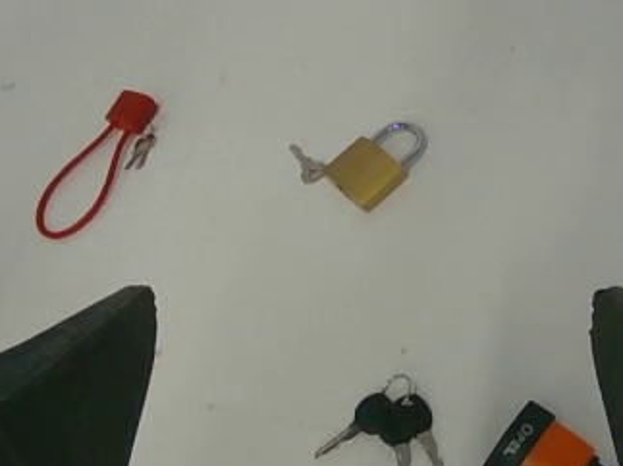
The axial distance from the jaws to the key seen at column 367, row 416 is 11.0 cm.
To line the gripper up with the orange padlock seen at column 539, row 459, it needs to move 8.4 cm right.
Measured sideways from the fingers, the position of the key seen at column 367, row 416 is 0.6 cm left.
